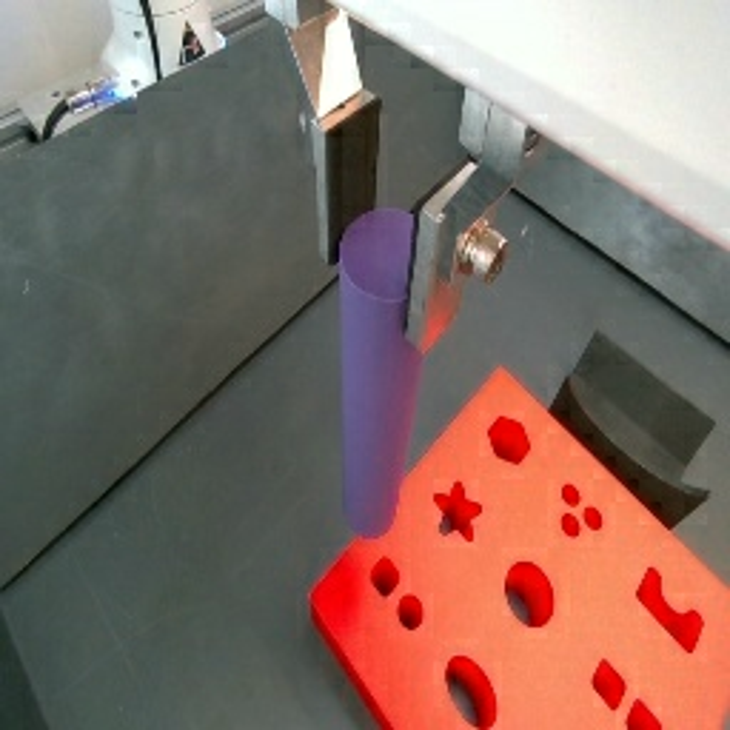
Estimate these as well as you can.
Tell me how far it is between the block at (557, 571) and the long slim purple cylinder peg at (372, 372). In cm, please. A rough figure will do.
23 cm
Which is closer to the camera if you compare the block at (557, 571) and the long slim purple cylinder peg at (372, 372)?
The long slim purple cylinder peg
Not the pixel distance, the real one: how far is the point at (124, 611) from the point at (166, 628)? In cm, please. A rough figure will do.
4 cm
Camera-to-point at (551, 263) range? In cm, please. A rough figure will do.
54 cm
